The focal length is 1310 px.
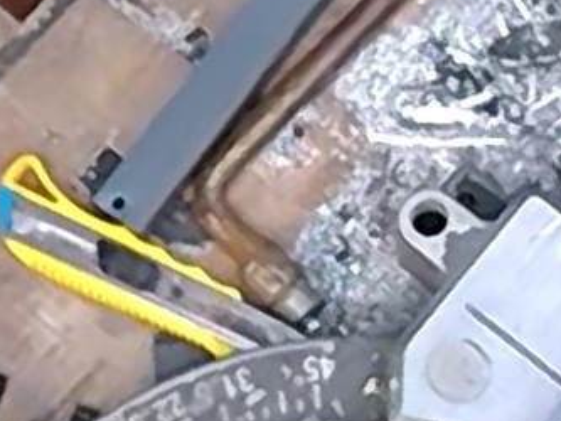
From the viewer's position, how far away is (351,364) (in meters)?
0.545

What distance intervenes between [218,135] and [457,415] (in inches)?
7.33

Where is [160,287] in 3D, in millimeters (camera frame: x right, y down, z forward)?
(-53, 35, 595)

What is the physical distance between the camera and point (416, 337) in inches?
20.48

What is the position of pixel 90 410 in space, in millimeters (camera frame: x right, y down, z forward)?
(-86, 91, 601)

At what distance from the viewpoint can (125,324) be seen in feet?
2.021

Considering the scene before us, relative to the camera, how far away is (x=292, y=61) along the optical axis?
2.080 ft

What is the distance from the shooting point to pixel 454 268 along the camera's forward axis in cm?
53.8

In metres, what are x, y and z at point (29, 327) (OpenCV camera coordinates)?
(-0.115, 0.054, 0.617)

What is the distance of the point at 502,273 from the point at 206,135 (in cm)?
16.9

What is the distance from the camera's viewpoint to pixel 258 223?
613mm

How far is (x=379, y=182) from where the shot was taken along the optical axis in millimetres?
617

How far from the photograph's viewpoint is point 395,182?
0.617m

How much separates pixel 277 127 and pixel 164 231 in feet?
0.235

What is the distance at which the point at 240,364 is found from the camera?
55.1cm

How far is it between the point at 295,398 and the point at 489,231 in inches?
4.18

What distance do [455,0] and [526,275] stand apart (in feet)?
0.564
